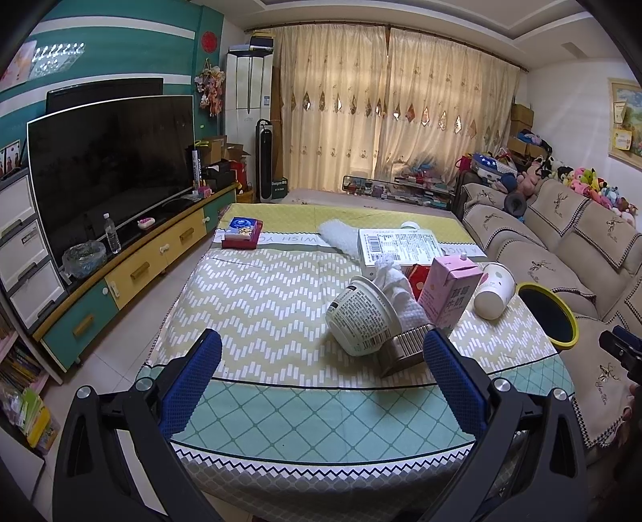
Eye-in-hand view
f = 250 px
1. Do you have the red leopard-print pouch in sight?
no
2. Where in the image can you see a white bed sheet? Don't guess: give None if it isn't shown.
None
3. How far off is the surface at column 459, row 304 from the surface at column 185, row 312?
35.6 centimetres
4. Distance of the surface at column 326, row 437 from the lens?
19.4 centimetres
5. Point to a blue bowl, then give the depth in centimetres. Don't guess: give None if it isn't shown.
None
